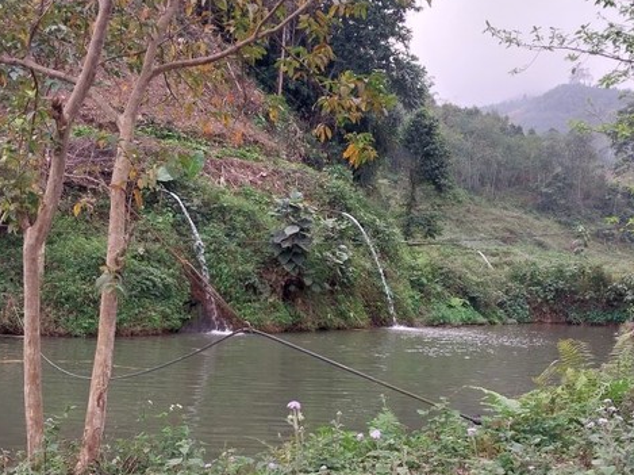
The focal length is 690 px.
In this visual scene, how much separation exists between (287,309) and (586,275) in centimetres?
1239

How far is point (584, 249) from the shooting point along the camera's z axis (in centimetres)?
3442

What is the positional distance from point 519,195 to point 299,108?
25481 mm

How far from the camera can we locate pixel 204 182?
1760 centimetres

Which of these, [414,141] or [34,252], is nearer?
[34,252]

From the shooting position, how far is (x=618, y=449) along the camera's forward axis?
3.37 meters

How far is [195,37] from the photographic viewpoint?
241 inches

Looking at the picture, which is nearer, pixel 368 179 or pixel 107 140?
pixel 107 140

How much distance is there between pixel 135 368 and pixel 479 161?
39412 millimetres

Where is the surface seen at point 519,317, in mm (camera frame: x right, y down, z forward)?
(6703, 2639, 22526)

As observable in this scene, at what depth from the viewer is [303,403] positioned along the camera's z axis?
761 cm

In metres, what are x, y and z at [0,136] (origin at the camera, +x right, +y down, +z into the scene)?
(-3.14, -1.00, 6.99)

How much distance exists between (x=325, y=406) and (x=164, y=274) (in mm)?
7738

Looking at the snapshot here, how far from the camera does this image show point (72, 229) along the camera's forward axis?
14889mm

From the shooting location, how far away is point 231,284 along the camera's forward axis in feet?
51.4

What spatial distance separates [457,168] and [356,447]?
42095 mm

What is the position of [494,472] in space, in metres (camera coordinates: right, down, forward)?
(0.89, 1.18, 3.36)

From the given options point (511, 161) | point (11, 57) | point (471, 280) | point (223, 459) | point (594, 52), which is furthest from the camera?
point (511, 161)

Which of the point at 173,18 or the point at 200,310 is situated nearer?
the point at 173,18

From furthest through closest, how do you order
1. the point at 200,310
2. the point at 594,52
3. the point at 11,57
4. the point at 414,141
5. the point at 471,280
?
the point at 414,141 → the point at 471,280 → the point at 200,310 → the point at 594,52 → the point at 11,57

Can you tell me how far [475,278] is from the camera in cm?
2230

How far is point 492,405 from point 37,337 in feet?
10.7

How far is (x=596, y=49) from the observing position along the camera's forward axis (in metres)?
7.18
